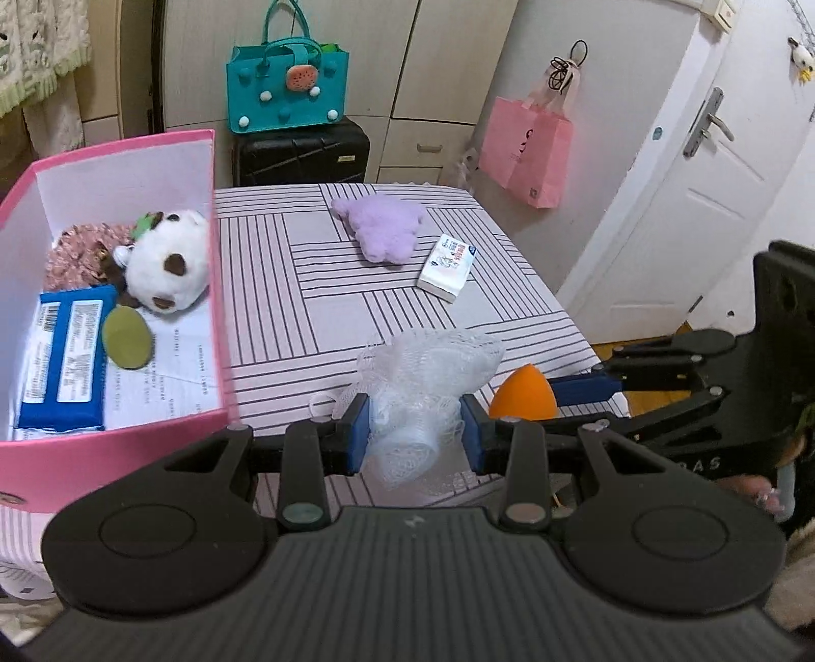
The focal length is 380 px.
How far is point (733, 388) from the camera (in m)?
0.136
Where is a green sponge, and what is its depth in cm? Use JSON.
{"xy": [128, 336], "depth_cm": 21.6}
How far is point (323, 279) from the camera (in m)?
0.345
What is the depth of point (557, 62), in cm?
82.0
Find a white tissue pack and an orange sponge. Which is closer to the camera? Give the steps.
White tissue pack: at (449, 268), depth: about 37.0 cm
Orange sponge: at (522, 395), depth: about 18.5 cm
Comparison: 18.5 < 37.0
Closer to the camera: orange sponge
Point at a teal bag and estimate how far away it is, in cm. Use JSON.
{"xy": [288, 87], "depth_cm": 73.2}
